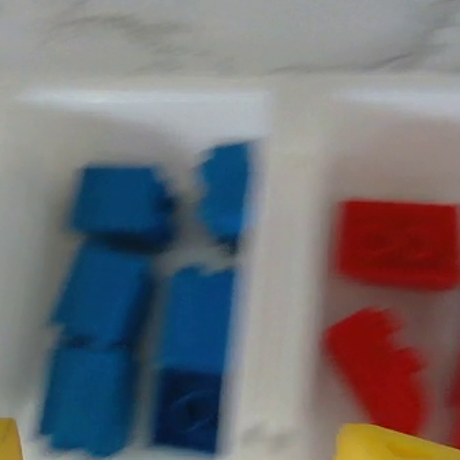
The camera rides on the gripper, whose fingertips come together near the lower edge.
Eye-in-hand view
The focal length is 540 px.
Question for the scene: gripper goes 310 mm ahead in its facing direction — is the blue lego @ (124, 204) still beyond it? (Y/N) N
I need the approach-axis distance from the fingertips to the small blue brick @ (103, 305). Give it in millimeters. 123
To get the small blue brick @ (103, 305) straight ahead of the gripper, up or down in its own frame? down
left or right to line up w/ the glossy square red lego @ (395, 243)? right
